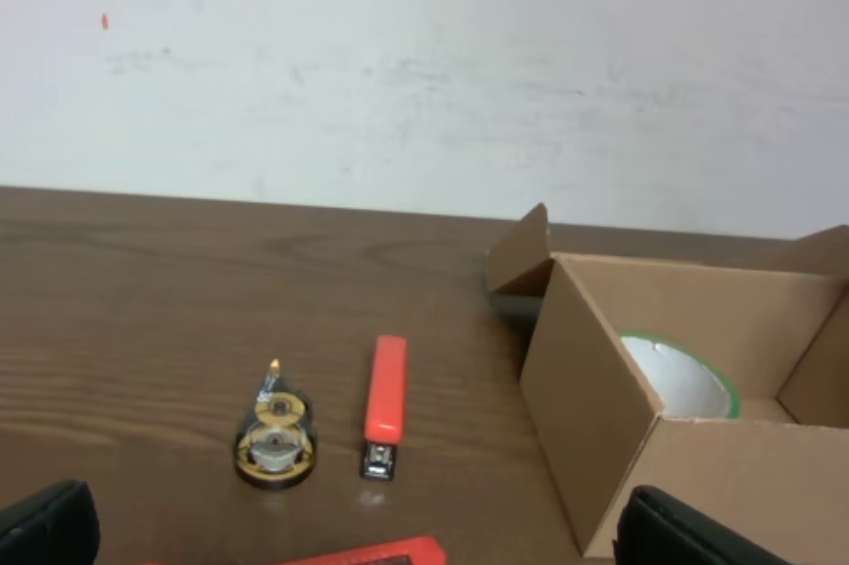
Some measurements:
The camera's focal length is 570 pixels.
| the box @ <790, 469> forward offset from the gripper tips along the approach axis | 12 centimeters |
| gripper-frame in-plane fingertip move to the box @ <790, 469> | Right 19 centimeters, then down 9 centimeters |
